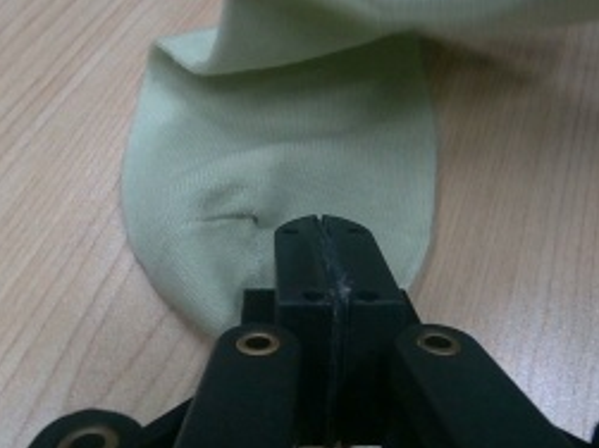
I want to know how far the surface at [535, 70] is from the surface at [287, 36]. Report lengths in mm. Use a full sentence.
=> Between the surface at [535, 70] and the surface at [287, 36], the distance is 73 mm.
Compute the depth of the surface at [359, 418] in camera coordinates. Report lengths in mm. Use a full sentence.
=> From the lens, the surface at [359, 418] is about 76 mm away.
Please tell me the depth of the surface at [476, 258] as seen from the camera. Report lengths in mm. Use a full sentence.
=> Along the camera's viewing axis, the surface at [476, 258] is 119 mm out.
Checking: how far is the surface at [590, 25] from my camera right now, in mm? Use a full sentence.
=> From the lens, the surface at [590, 25] is about 165 mm away.
distance camera the surface at [547, 406]
Report lengths in mm. Use a full sentence.
=> The surface at [547, 406] has a depth from the camera of 102 mm.
